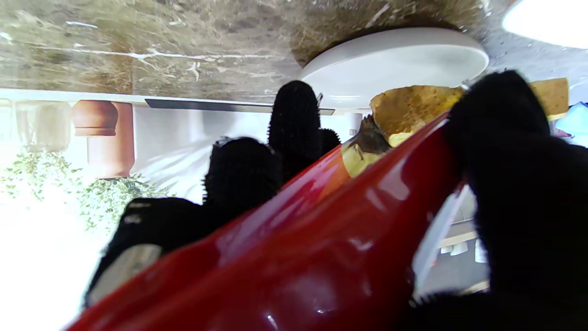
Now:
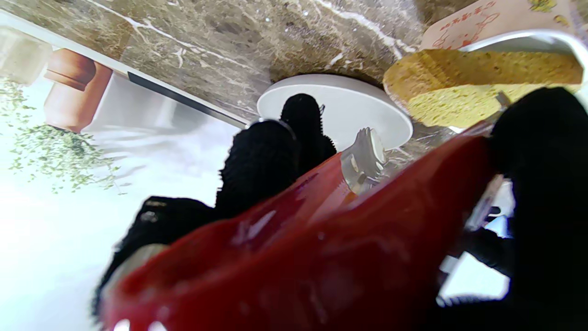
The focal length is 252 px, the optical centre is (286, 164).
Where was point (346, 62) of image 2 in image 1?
[394, 12]
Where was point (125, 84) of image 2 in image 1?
[147, 112]
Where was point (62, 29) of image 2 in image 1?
[71, 86]
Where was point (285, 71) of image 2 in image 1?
[316, 45]
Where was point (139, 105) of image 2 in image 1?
[169, 127]
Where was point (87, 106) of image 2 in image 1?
[125, 148]
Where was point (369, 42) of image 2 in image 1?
out of view
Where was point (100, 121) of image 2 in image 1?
[141, 157]
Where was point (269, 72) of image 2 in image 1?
[297, 53]
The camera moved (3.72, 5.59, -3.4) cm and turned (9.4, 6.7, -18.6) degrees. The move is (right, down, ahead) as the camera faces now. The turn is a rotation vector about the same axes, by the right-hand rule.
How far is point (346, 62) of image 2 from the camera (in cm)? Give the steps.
Match in image 1: (394, 12)
Lens distortion: small
Without the rotation = (394, 12) rotated by (-9.4, -6.7, 18.6) degrees = (386, 101)
Disparity in x = 386 − 346 = 40 px
Pixels from centre = 386 − 286 = 100 px
Depth = (focal length × move right − pixels from centre × move ahead) ÷ disparity = (252 × 3.72 − 100 × (-3.4)) ÷ 40 = (937.44 − (-340)) ÷ 40 = 1277.44 ÷ 40 = 31.9 cm
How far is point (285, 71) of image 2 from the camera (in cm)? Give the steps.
Match in image 1: (316, 45)
Lens distortion: small
Without the rotation = (316, 45) rotated by (-9.4, -6.7, 18.6) degrees = (313, 103)
Disparity in y = 103 − 71 = 32 px
Pixels from centre = 103 − 164 = -61 px
Depth = (focal length × move down − pixels from centre × move ahead) ÷ disparity = (252 × 5.59 − (-61) × (-3.4)) ÷ 32 = (1408.68 − 207.4) ÷ 32 = 1201.28 ÷ 32 = 37.5 cm
